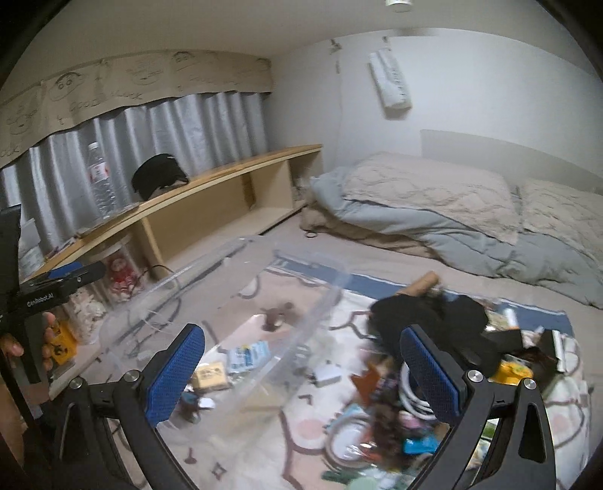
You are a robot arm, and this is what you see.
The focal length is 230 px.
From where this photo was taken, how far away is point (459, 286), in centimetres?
57.1cm
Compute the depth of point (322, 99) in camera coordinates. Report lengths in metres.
1.065m
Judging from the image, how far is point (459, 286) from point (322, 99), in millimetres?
1136mm
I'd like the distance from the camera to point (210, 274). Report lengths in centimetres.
44.8cm
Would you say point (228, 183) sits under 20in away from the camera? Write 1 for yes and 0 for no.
0
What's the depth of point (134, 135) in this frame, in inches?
25.1in
